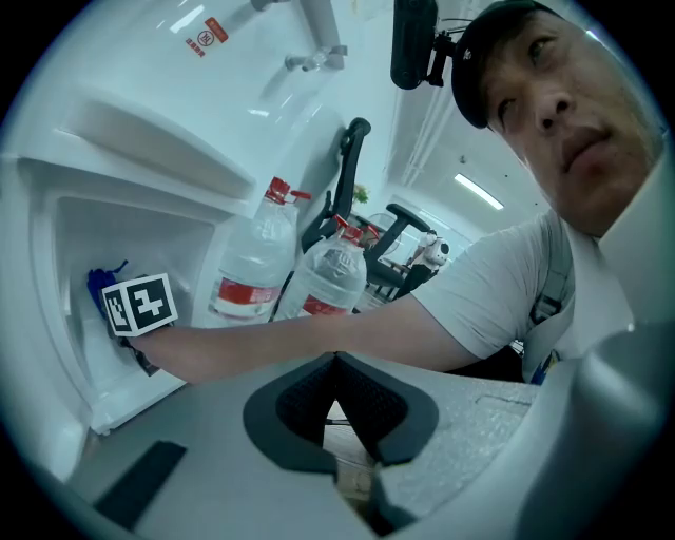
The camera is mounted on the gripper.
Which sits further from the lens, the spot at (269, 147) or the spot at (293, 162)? The spot at (293, 162).
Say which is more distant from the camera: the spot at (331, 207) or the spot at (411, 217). The spot at (331, 207).
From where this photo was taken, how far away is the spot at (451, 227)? 256.5 centimetres.
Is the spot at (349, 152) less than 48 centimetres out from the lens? No.
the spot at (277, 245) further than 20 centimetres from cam Yes.
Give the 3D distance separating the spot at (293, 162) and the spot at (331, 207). 28.7 centimetres.
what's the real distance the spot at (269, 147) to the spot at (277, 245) 22.3 centimetres.
